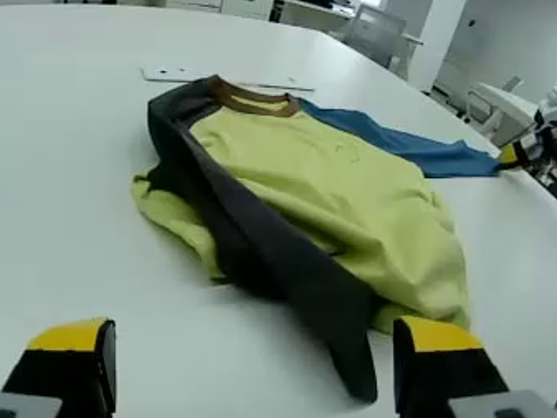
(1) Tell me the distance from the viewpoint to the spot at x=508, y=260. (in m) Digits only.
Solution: 0.354
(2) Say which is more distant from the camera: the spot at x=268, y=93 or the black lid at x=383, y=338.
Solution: black lid not found
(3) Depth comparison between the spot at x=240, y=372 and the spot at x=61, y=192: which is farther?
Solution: spot at x=61, y=192
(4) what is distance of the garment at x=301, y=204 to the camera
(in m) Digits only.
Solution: 0.261
